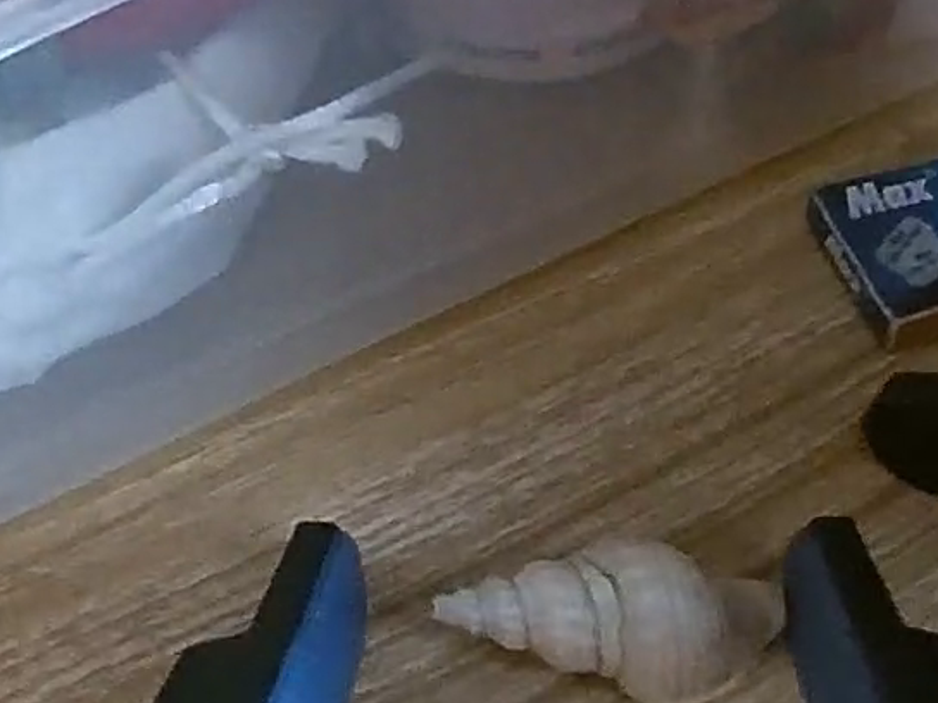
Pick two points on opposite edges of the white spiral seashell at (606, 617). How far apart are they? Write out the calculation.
Actual size ≈ 1.7 cm
Edges: (585, 676), (634, 542)
Size in the image = √((634 - 585)² + (676 - 542)²) = 143 px
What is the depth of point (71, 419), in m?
0.125
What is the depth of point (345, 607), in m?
0.112
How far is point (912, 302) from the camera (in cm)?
14.7
